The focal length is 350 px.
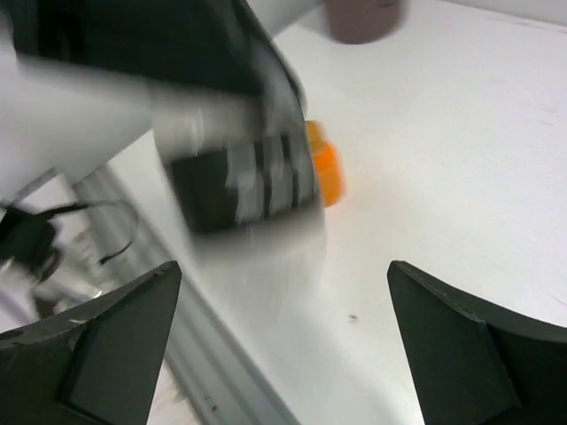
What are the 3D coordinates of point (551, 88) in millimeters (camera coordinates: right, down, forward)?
(379, -181, 496)

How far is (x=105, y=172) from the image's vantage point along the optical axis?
0.675m

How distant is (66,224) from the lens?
586 mm

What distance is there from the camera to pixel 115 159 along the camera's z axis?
0.683 meters

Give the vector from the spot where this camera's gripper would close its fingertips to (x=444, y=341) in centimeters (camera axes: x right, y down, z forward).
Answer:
(4.6, 1.2, -5.2)

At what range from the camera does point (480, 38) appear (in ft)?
1.952

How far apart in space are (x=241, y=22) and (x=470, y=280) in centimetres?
36.3

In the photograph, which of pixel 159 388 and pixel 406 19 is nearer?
pixel 159 388

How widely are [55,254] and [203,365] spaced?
0.758 ft

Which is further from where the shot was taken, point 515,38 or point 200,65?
point 515,38

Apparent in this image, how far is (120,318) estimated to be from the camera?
97 mm

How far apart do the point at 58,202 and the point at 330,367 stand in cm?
58.5

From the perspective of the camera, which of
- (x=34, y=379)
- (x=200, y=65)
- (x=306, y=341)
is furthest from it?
(x=306, y=341)

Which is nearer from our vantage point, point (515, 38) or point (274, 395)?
point (274, 395)

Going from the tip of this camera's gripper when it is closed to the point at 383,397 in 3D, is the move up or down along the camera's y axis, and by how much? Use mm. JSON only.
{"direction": "down", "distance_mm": 156}

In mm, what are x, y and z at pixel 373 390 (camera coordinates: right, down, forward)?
(86, 176, 346)

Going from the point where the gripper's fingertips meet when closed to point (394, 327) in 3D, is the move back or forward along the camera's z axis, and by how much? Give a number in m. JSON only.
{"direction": "forward", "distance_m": 0.225}

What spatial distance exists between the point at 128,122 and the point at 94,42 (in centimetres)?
70.4

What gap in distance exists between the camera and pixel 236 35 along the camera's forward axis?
12.5 centimetres

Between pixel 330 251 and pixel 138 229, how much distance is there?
31.9 cm

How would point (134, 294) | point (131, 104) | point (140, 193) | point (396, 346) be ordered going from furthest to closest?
point (131, 104) → point (140, 193) → point (396, 346) → point (134, 294)

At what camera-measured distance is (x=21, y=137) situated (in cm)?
65.8

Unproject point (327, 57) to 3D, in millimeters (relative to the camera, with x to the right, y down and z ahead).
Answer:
(78, -309, 683)

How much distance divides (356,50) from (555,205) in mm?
449

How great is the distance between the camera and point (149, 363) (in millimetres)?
116

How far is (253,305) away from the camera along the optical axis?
1.419ft

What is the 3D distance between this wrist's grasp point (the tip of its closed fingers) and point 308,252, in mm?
306
